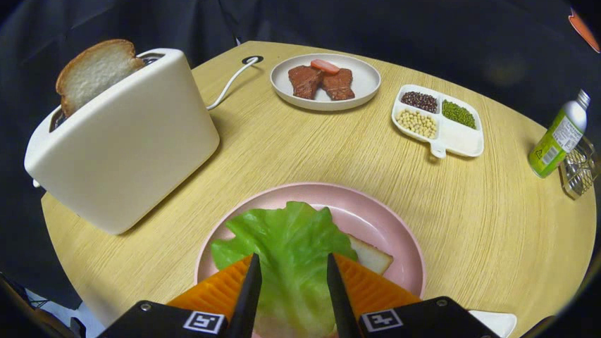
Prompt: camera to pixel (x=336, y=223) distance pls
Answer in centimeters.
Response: Roughly 22.6 cm.

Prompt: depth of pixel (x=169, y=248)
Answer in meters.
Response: Around 0.220 m.

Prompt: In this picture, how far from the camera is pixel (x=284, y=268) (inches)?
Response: It's about 6.4 in away.

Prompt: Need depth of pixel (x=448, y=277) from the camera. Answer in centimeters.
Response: It's about 18.1 cm away.

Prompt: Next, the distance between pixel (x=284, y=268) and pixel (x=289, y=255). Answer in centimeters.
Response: roughly 1.3 cm

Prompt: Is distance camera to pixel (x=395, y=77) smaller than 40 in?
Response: yes

